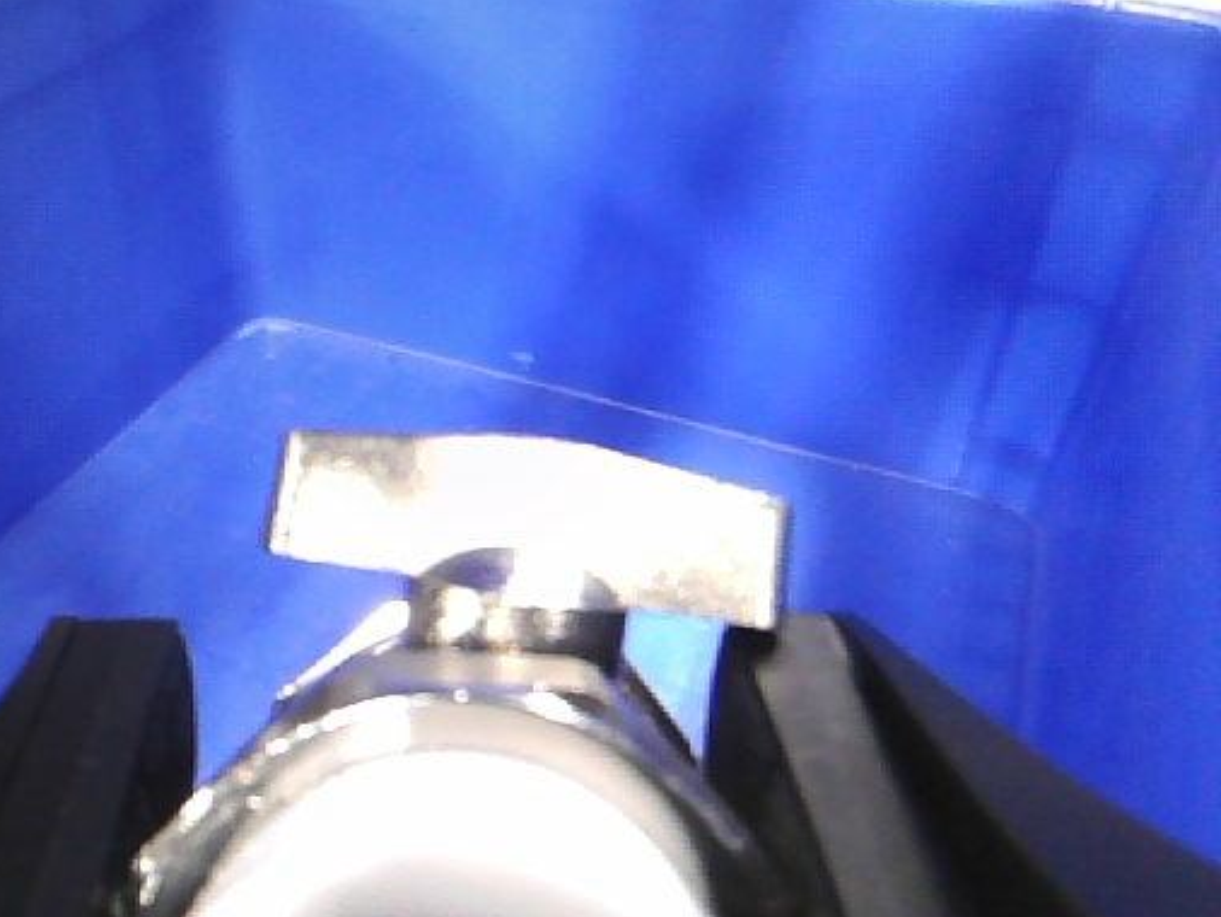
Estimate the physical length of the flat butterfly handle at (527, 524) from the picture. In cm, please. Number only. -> 4.7
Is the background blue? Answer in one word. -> Yes
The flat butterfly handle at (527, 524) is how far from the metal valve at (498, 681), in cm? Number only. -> 1.7
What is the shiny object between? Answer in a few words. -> Two black gripper fingers
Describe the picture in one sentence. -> A shiny metal fitting with a flat crosspiece on top sits between two black gripper fingers, with a smooth blue plastic container behind it.
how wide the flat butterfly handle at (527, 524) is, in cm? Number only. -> 1.5
